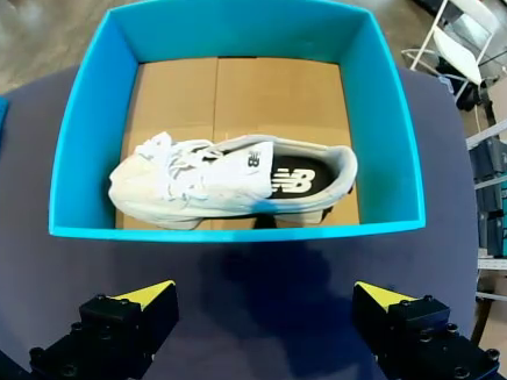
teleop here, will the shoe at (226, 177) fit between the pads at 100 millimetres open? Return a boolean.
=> True
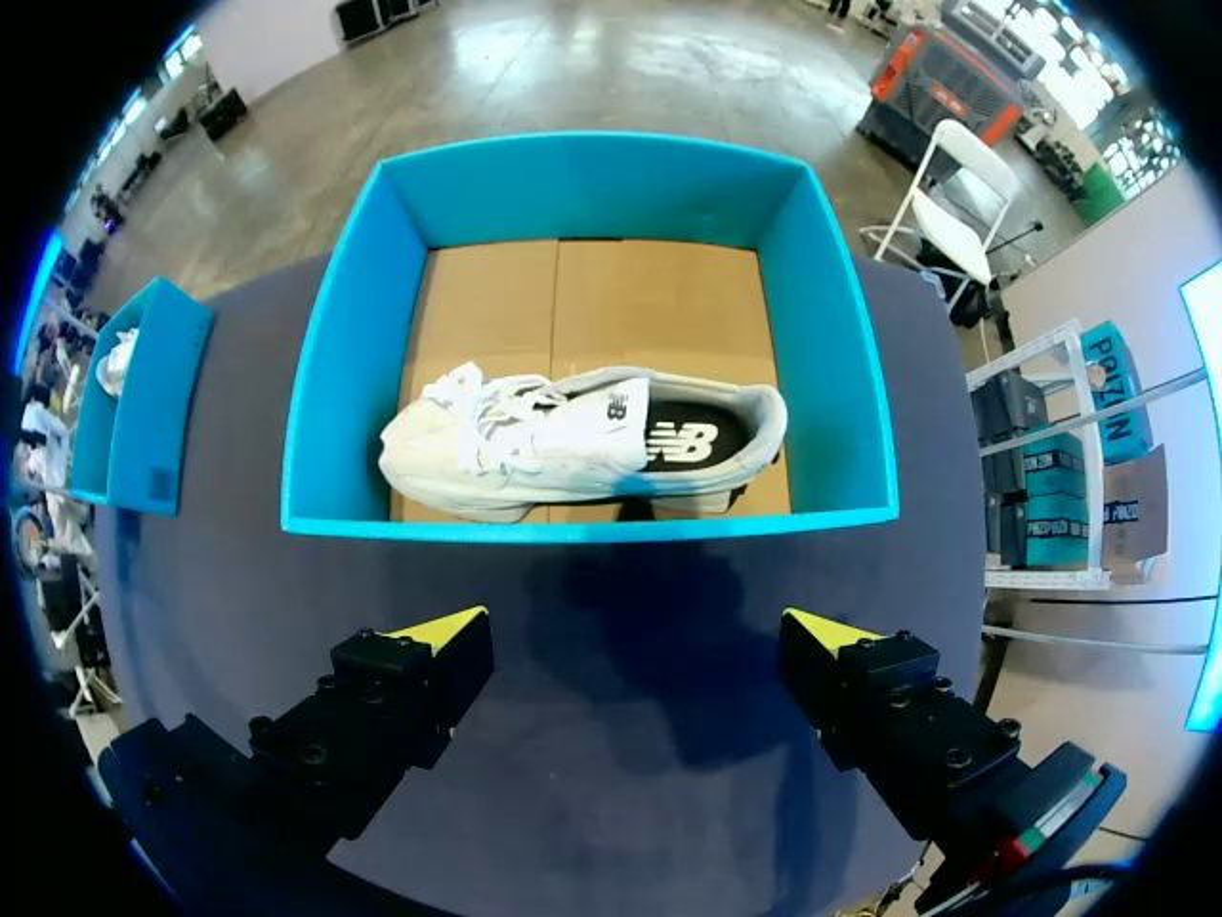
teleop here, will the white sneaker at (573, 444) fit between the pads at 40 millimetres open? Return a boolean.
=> False
